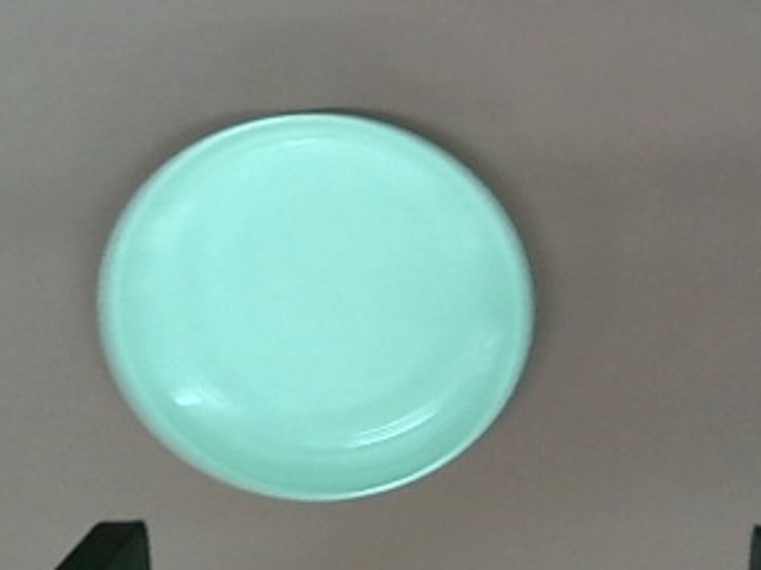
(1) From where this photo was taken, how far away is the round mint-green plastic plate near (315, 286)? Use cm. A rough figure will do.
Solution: roughly 50 cm
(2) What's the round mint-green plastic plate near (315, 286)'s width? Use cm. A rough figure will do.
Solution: roughly 20 cm
